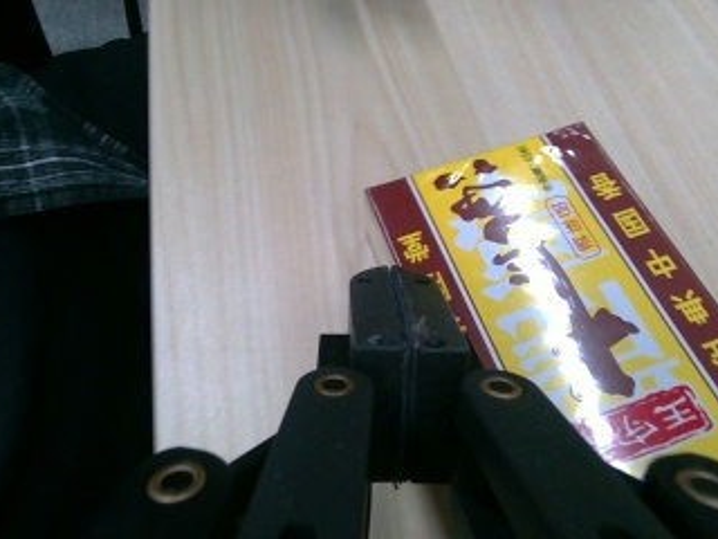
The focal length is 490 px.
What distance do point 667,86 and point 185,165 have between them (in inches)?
6.22

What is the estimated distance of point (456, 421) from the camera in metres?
0.07

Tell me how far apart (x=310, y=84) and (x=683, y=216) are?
121mm

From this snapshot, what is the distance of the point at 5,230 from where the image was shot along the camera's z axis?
0.19 metres

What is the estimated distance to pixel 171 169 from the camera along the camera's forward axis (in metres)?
0.15

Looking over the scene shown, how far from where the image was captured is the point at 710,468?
0.06 meters

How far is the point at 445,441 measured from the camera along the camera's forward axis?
76 millimetres

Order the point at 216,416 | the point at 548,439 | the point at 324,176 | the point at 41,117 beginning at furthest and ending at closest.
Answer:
the point at 41,117 → the point at 324,176 → the point at 216,416 → the point at 548,439

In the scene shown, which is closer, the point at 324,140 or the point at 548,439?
the point at 548,439

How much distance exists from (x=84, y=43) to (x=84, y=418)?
119.9 centimetres

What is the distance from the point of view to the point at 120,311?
0.19 meters

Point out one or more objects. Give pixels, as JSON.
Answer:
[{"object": "box", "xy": [584, 304]}]

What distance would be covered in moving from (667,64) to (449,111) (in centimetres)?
7.6

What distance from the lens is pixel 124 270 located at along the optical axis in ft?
0.65

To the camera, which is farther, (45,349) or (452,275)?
(45,349)

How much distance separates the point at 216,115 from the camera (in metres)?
0.16

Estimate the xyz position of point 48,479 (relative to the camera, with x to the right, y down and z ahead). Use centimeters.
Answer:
(-11.0, 7.4, 16.7)

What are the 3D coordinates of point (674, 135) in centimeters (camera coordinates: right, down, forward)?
(9.7, -4.1, 15.3)
